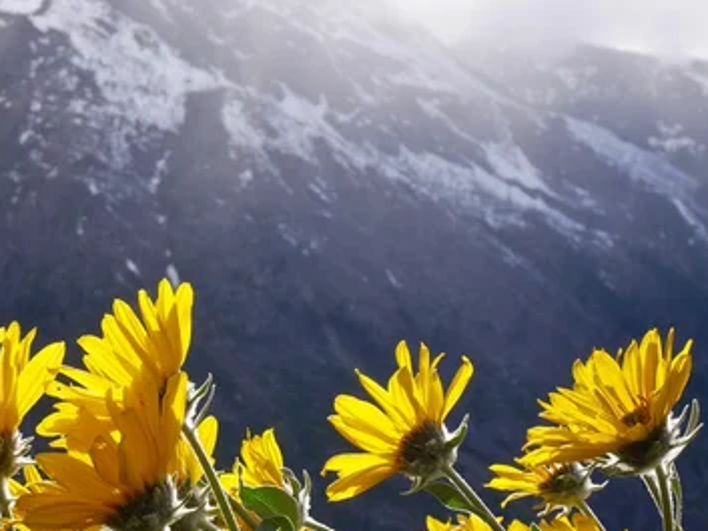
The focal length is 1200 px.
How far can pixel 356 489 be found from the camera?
1681 mm

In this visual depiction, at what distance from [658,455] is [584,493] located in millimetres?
357

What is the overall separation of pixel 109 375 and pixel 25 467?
17 centimetres

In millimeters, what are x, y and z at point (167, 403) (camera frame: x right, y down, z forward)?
(-200, 149, 1272)

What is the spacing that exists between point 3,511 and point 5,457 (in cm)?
6

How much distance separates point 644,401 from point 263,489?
1.64 ft

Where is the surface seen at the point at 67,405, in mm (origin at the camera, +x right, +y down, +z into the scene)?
(-336, 164, 1381)

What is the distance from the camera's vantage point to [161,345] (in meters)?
1.45

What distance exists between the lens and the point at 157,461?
4.07 feet

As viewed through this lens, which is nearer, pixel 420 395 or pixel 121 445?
pixel 121 445

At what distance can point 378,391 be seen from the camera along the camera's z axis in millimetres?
1720

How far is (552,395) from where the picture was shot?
5.13 feet

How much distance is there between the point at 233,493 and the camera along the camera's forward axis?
63.2 inches

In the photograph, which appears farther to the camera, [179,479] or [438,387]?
[438,387]

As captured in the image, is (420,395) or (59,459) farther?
(420,395)

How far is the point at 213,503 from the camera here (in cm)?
144

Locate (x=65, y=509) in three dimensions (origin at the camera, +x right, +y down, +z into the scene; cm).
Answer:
(-30, 25, 122)

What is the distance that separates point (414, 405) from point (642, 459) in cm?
34

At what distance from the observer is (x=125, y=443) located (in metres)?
1.21

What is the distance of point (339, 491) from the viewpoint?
65.6 inches

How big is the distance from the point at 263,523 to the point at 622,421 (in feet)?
1.59
